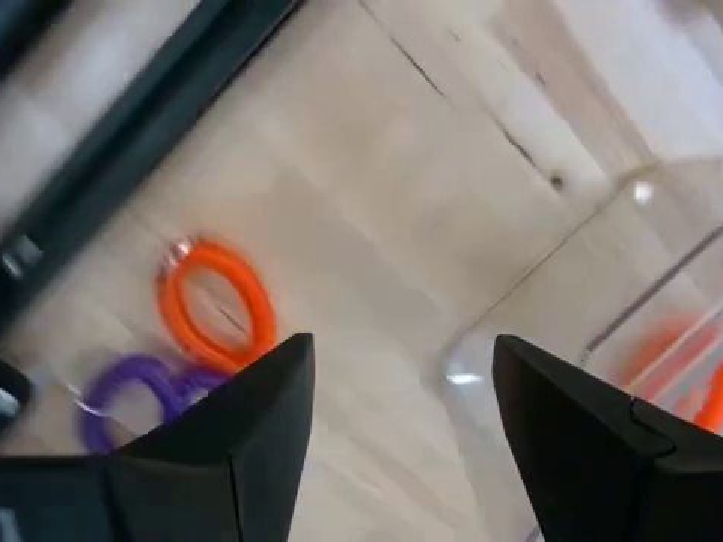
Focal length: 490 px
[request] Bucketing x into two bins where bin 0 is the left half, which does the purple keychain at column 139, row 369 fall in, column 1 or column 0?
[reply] column 0
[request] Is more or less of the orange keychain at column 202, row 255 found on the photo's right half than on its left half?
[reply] less
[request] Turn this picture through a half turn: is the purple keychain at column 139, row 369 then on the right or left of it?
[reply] right
